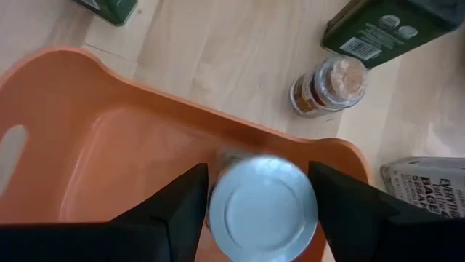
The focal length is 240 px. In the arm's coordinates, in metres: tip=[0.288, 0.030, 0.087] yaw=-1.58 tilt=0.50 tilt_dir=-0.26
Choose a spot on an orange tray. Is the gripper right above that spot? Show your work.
Orange tray: pixel (120, 135)
Spot straight below the gripper: (256, 172)
Gap right in the image ≈ -0.090 m
Gap up in the image ≈ 0.025 m
Image right, in the arm's axes = (cos(yaw), sin(yaw)) = (cos(-1.58), sin(-1.58)) = (-0.009, -1.000)
Image up, in the arm's axes = (-sin(yaw), cos(yaw)) = (1.000, -0.009)
Move = gap right * image right + gap up * image up = -0.090 * (-0.009, -1.000) + 0.025 * (1.000, -0.009) = (0.026, 0.090) m
New position = tip + move = (0.288, 0.030) + (0.026, 0.090) = (0.314, 0.120) m
Distance to move = sqrt(0.026^2 + 0.090^2) = 0.094 m
Lined up (within 0.02 m)? 0.094 >= 0.02, so no
